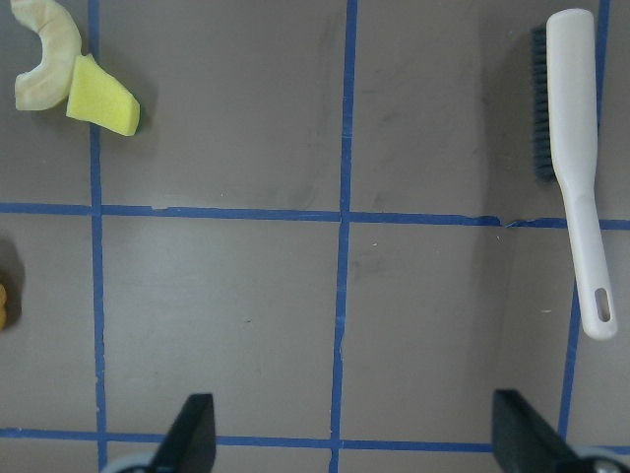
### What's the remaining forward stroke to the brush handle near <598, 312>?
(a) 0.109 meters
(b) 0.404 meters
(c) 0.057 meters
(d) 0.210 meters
d

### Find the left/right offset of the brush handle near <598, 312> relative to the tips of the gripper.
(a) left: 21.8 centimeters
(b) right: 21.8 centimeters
b

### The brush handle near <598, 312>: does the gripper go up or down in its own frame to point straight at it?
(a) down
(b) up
a

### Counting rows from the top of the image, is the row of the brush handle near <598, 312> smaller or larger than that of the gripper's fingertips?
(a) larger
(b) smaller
b

